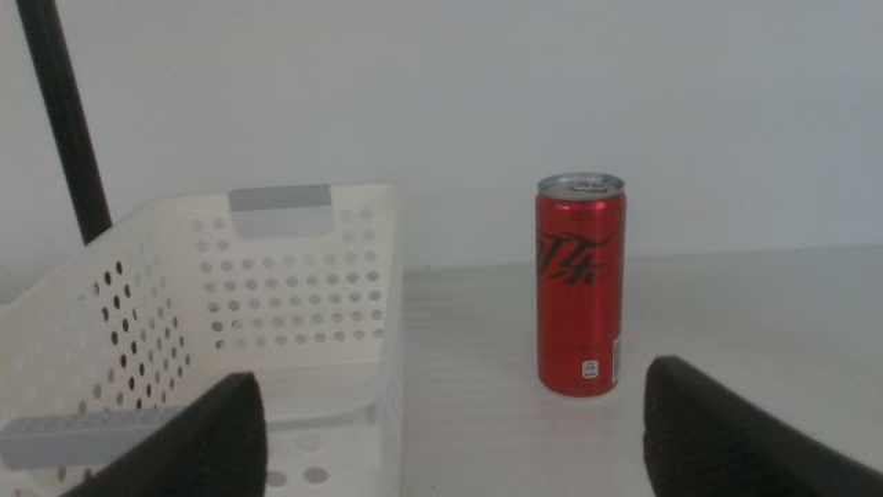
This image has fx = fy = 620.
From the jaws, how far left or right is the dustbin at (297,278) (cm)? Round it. Approximately 11 cm to the left.
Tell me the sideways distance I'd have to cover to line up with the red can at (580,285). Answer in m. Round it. 0.08 m to the right to line up with the red can at (580,285).
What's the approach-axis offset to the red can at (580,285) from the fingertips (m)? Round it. 0.26 m.
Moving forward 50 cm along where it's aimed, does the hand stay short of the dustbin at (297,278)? No
